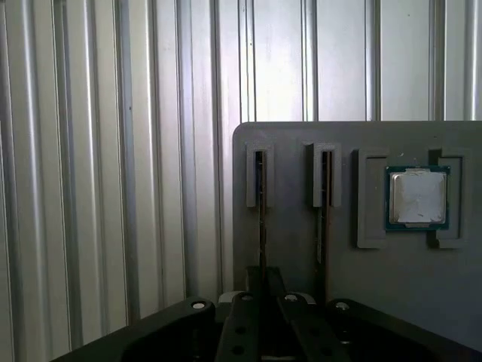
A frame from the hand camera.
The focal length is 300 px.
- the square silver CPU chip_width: 0.032 meters
